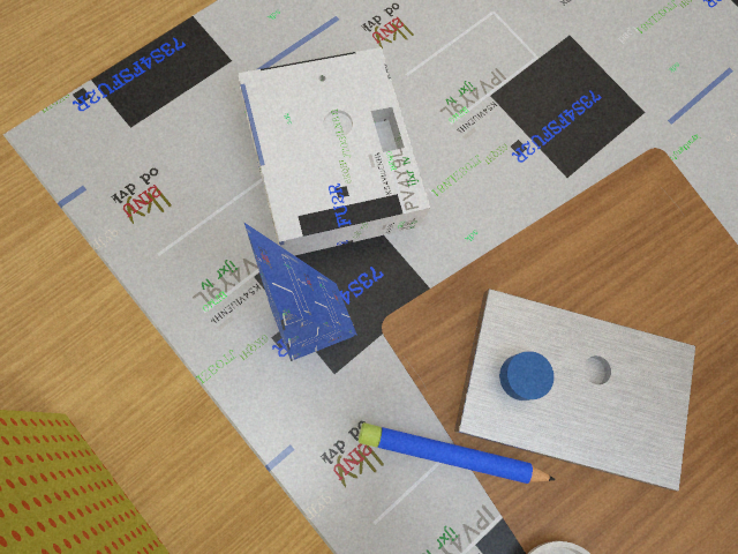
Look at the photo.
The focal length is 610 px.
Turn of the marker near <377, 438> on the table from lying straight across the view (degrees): 13°
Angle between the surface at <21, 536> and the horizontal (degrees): 90°
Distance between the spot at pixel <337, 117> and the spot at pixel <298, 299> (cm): 19.7 cm
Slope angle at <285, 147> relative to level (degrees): 0°
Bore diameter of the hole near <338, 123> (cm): 2.1 cm
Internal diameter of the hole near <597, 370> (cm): 2.1 cm
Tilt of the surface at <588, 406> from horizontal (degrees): 0°
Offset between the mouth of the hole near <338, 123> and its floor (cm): 0.4 cm
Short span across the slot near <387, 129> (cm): 1.7 cm
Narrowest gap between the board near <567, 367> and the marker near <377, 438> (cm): 0.8 cm
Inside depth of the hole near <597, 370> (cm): 1.0 cm
